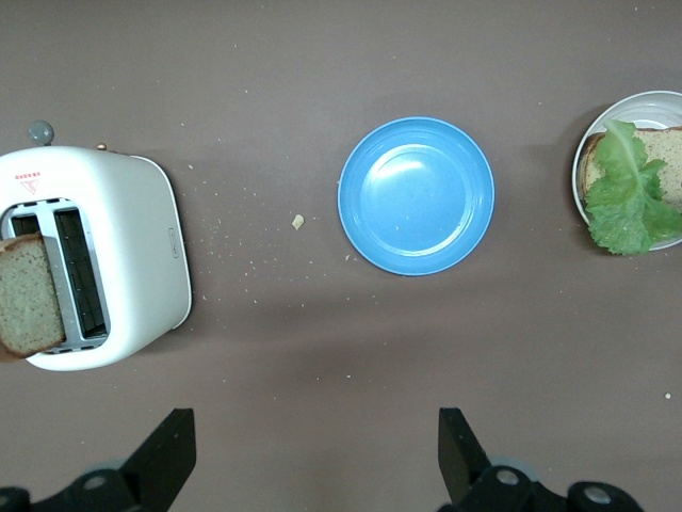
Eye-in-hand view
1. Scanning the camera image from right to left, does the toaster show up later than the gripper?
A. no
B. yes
B.
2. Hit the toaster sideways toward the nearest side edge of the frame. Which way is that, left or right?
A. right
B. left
B.
